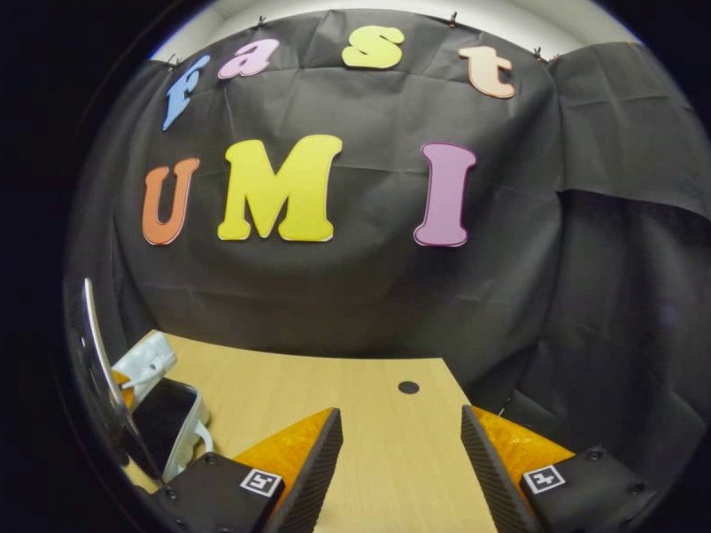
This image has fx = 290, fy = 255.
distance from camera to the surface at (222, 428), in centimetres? 43.0 centimetres
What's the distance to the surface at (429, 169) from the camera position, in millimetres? 658 millimetres
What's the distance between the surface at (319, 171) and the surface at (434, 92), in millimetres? 438 millimetres
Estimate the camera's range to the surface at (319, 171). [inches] 25.9 inches
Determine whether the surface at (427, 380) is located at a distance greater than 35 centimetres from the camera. yes
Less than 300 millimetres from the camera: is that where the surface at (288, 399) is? no
